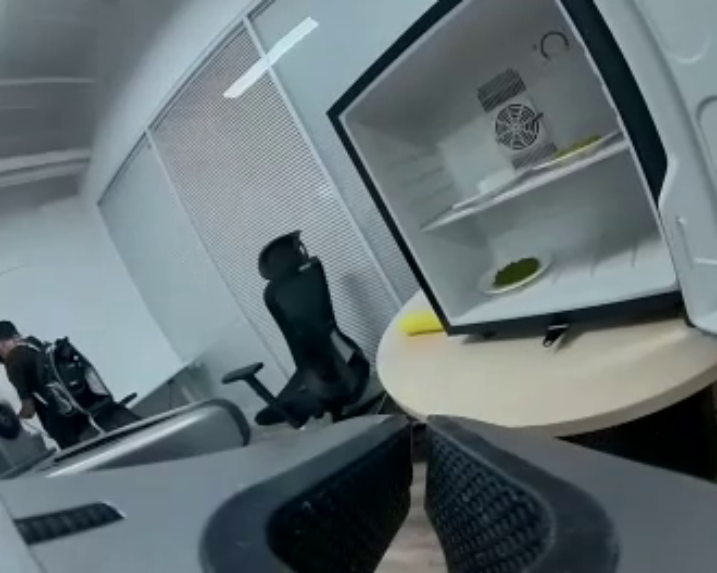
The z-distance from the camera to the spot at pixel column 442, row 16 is 307 mm.
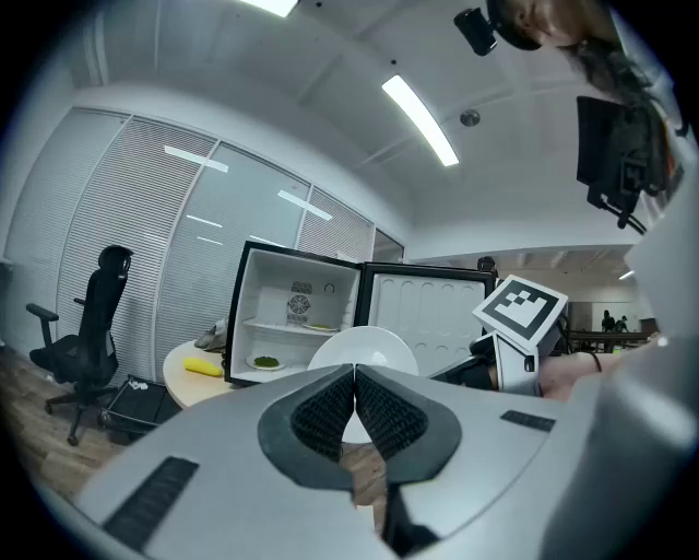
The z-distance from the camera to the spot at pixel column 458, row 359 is 392 mm.
